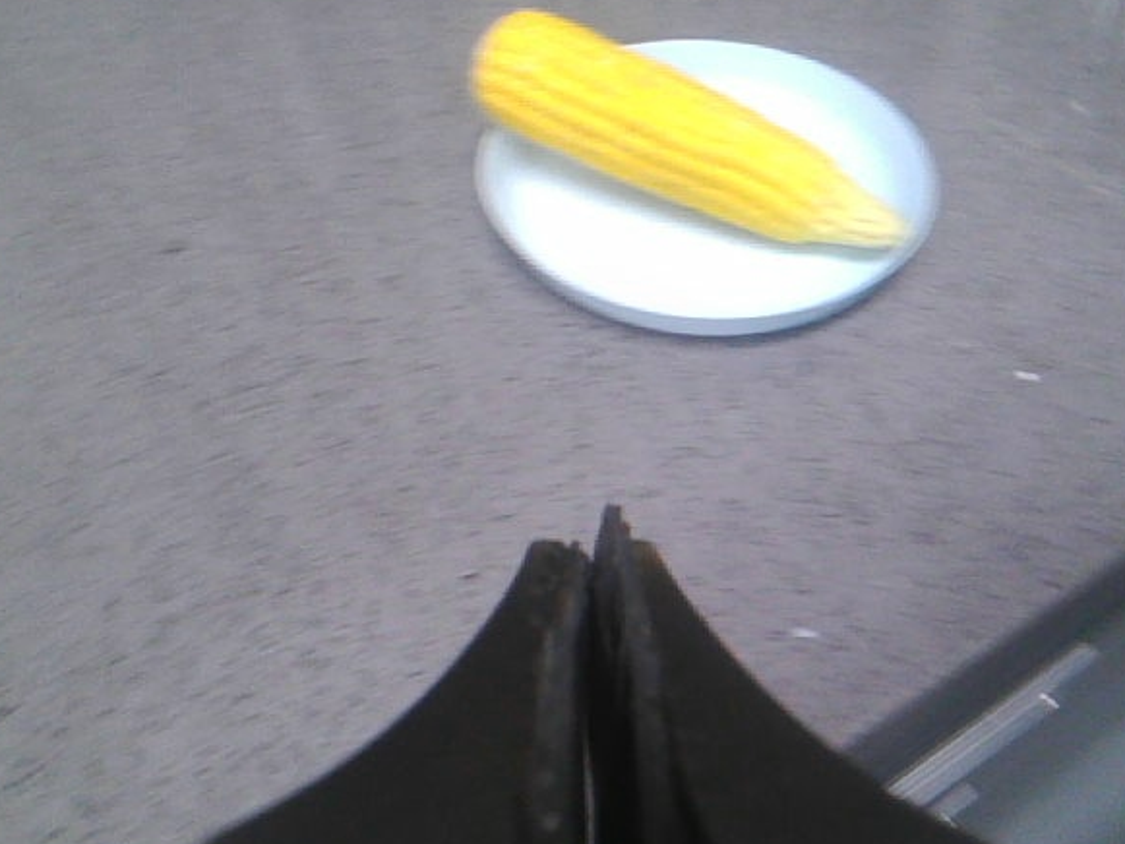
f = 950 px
What gripper opening do I need for the corn? Reply in plain English.
Answer: The physical width of the corn comes out to 1.7 inches.
Can u tell how long the corn is
Reply in plain English.
Answer: The maximum extent of the corn is roughly 7.2 inches.
What's the range from the camera to the plate? Reply in plain English.
Answer: The plate has a depth from the camera of 15.0 inches.
